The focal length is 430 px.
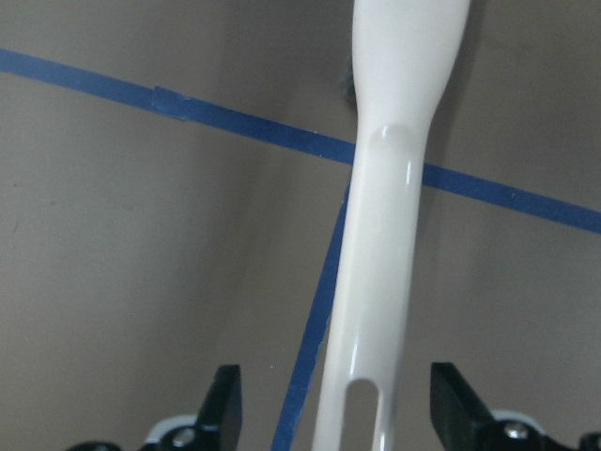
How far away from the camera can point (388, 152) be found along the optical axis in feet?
0.460

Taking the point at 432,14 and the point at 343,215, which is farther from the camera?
the point at 343,215

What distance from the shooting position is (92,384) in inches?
8.70

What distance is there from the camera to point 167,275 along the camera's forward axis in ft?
0.693

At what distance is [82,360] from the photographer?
0.718ft

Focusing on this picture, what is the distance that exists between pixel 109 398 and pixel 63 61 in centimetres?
16.6

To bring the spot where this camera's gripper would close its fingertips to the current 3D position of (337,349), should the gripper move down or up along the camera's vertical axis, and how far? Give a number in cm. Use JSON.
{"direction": "up", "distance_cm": 2.0}

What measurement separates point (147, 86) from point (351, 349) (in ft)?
0.481

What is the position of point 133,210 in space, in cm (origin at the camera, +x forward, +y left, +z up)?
(20.7, 8.2, 0.5)

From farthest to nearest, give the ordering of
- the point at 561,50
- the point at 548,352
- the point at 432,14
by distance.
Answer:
1. the point at 548,352
2. the point at 561,50
3. the point at 432,14

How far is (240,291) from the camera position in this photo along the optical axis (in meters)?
0.212

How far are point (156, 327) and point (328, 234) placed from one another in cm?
9.7

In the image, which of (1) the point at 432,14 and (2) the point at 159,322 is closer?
(1) the point at 432,14

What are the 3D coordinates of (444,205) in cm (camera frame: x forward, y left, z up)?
(20.3, -6.5, 0.8)

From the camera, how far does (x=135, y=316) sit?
21.5cm

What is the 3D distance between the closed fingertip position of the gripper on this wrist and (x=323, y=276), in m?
0.061

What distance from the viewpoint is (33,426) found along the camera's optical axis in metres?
0.225

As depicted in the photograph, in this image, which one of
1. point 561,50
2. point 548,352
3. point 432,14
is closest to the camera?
point 432,14

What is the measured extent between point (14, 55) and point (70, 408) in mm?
174

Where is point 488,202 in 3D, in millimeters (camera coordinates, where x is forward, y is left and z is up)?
(203, -85, 9)

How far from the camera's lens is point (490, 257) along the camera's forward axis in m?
0.207

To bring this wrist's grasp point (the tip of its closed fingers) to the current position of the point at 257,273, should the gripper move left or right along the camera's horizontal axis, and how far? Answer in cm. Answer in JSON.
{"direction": "left", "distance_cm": 3.4}

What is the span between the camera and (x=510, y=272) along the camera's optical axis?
0.683ft

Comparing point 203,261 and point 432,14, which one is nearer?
point 432,14

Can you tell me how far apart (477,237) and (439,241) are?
18mm

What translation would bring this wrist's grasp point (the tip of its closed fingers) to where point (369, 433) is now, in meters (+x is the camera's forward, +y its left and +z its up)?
(0.063, -0.022, -0.049)

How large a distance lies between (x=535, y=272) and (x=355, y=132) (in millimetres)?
110
